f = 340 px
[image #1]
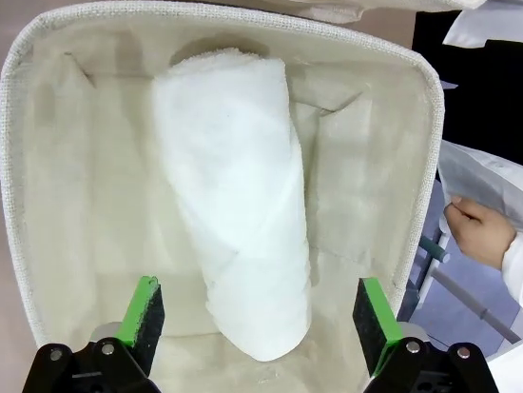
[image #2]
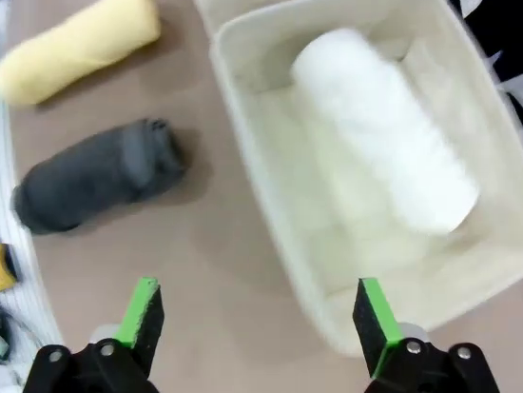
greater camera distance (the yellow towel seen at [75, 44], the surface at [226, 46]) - The yellow towel seen at [75, 44].
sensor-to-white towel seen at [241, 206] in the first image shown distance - 19.8 cm.
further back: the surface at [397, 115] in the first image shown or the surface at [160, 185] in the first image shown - The surface at [160, 185] in the first image shown.
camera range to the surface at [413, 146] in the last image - 28.0 cm.
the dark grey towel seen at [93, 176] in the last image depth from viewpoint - 30.6 cm.
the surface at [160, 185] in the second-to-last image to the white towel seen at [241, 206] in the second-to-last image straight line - 9.0 cm.
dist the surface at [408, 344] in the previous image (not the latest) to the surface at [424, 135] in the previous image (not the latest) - 13.1 cm.
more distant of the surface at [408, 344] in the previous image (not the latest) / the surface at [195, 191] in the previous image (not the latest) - The surface at [195, 191] in the previous image (not the latest).
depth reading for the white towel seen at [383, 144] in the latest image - 28.8 cm.
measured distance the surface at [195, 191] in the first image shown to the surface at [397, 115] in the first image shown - 13.5 cm.
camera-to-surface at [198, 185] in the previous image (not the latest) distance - 19.1 cm.
